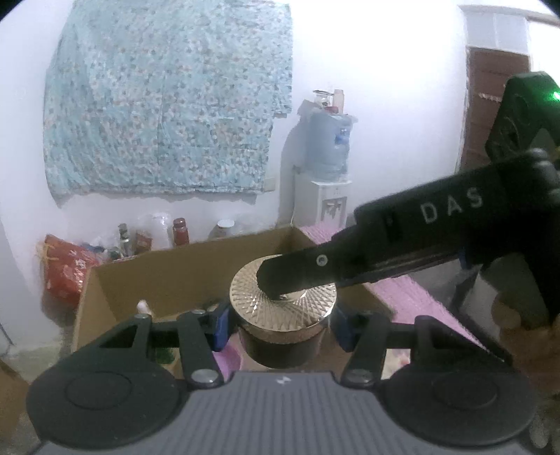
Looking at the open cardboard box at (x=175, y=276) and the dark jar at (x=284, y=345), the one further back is the open cardboard box.
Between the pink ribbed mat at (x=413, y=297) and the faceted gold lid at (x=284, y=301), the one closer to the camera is the faceted gold lid.
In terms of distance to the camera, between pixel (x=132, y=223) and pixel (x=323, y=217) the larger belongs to pixel (x=323, y=217).
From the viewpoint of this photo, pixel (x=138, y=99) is 105.4 centimeters away.
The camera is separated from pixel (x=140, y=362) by 6.1 centimeters.
